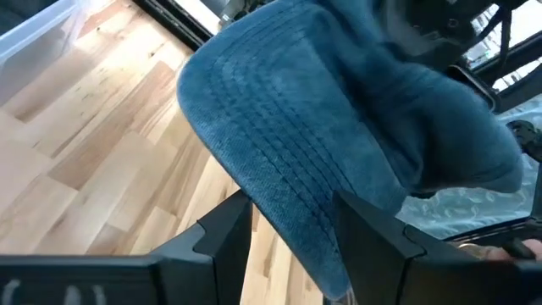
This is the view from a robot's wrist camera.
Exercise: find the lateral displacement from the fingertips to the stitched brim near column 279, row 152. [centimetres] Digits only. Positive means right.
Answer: -0.7
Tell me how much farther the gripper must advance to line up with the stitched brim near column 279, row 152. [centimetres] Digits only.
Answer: 0.8
